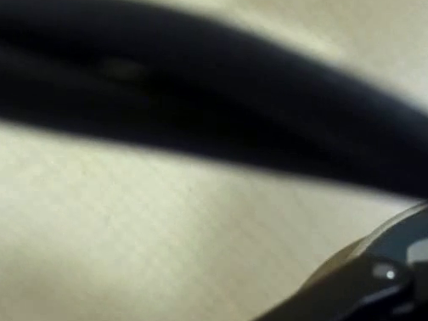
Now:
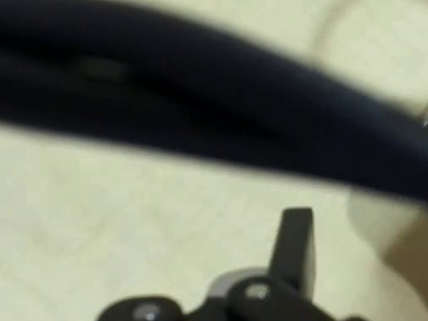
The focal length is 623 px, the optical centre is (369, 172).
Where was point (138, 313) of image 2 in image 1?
on the gripper
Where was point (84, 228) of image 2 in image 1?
out of view
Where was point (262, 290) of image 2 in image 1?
on the gripper
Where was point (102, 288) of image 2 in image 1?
out of view
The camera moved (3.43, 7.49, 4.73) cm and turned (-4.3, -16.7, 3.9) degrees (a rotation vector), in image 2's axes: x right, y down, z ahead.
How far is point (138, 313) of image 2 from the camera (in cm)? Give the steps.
In image 1: it moves with the camera, so can't triangulate
Depth by eye ≈ 10.5 cm
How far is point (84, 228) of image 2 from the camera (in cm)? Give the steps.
In image 1: out of view, so can't triangulate
Depth by eye ≈ 29.0 cm
